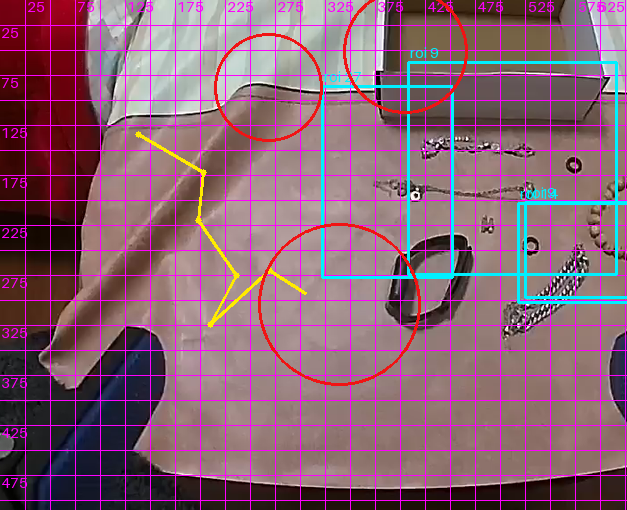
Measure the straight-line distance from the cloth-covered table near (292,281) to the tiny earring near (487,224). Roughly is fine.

157 mm

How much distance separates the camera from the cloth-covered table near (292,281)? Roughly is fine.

420 mm

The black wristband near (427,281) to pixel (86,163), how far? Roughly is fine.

413 mm

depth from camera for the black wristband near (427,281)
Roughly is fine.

408 mm

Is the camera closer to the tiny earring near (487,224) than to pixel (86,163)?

yes

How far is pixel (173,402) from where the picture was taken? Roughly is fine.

407 mm

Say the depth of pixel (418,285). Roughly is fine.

408 mm

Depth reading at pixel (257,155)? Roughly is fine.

448 mm

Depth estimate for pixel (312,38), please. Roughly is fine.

460 mm

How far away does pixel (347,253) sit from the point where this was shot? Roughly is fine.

421 mm

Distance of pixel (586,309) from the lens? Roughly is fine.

381 mm

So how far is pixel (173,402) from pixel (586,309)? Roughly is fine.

327 mm

